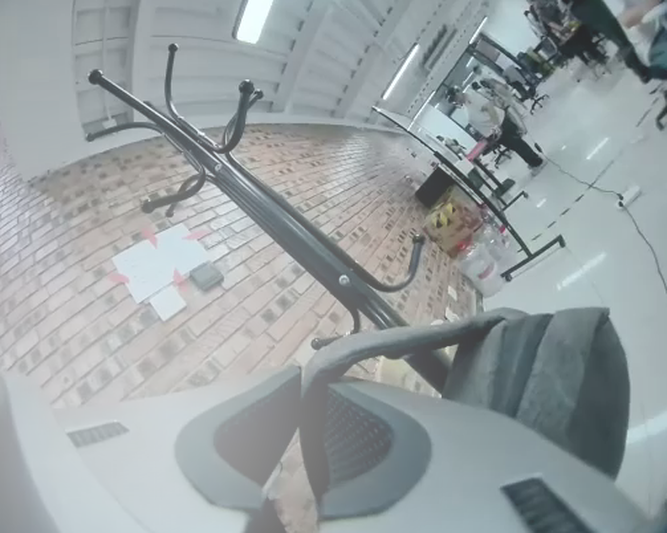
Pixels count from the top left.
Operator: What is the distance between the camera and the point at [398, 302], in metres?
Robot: 0.99 metres
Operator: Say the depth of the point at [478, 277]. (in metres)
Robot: 1.53 metres
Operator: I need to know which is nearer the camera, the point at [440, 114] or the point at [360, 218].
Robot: The point at [360, 218]
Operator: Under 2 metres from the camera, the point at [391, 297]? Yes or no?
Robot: Yes
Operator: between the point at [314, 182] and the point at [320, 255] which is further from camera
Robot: The point at [314, 182]
